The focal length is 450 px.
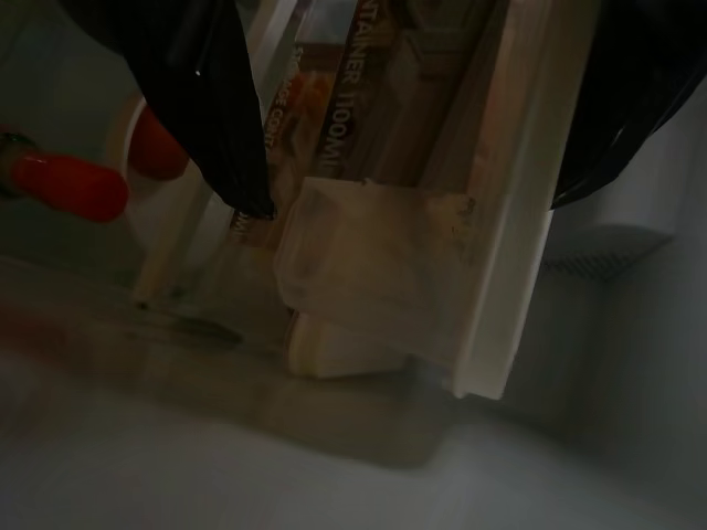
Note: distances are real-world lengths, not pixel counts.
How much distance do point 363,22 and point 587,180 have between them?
0.071 meters

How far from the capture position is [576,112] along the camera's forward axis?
0.267 feet

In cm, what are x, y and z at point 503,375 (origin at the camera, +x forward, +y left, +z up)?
(7.9, -2.6, -2.0)

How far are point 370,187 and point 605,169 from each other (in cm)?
4.8

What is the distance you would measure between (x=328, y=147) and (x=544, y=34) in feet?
0.179

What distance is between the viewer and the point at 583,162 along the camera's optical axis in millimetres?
85

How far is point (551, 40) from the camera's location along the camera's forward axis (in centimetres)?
7.5

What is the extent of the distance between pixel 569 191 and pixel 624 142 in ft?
0.043

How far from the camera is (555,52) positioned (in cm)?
7.4

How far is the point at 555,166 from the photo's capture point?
0.078 m

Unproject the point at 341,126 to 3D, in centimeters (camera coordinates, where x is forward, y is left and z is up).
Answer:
(11.2, 0.3, 3.3)

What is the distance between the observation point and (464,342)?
7.9 centimetres

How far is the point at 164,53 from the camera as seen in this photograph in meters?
0.066

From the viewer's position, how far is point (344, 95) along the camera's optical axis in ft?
0.366

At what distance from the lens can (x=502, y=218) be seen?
0.081 m

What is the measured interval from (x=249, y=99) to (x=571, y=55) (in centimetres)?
6.0

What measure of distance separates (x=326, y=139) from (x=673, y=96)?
7.2 cm

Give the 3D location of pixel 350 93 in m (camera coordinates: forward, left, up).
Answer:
(0.112, 0.001, 0.042)
